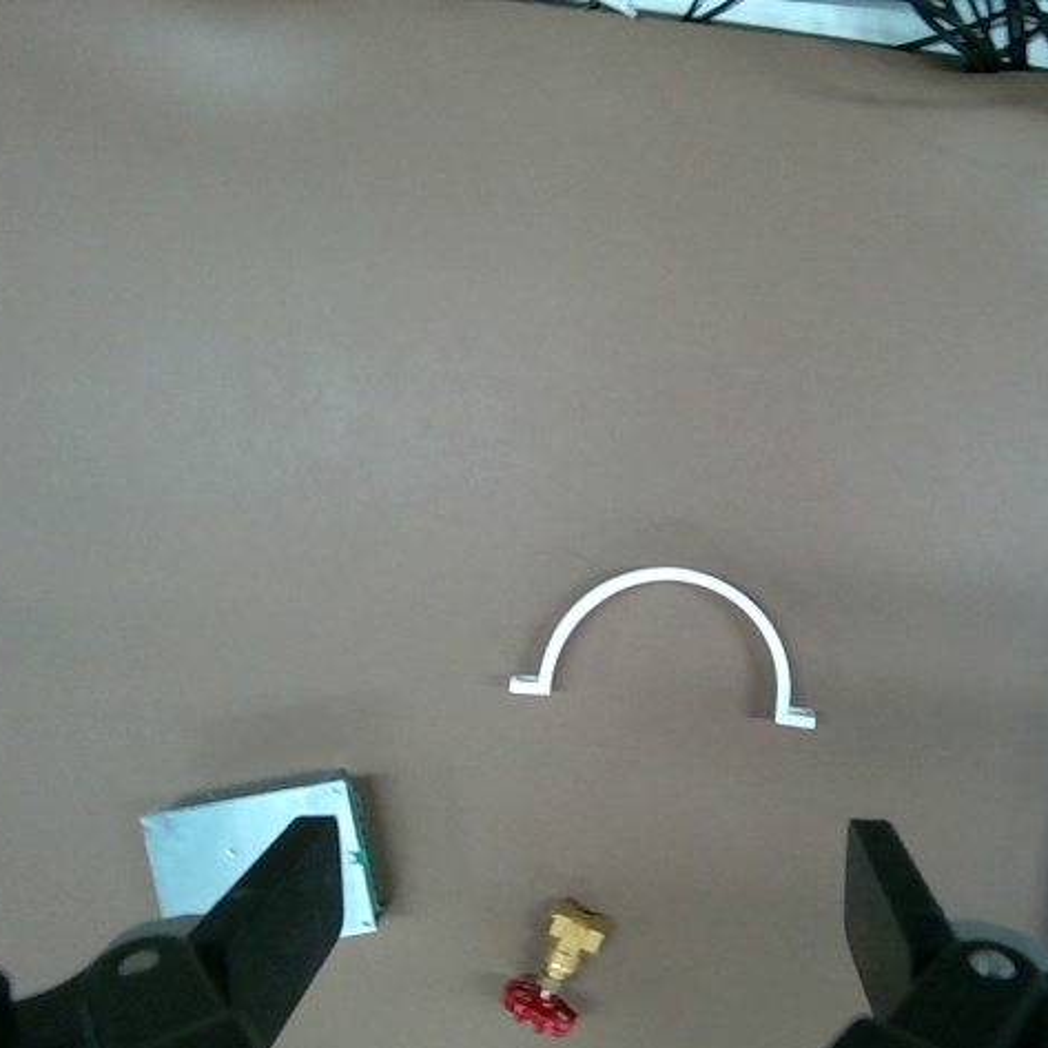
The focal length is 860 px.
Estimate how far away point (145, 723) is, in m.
0.56
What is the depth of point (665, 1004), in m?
0.58
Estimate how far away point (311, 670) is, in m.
0.57
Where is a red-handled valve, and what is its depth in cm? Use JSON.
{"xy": [535, 1007], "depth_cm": 54.8}
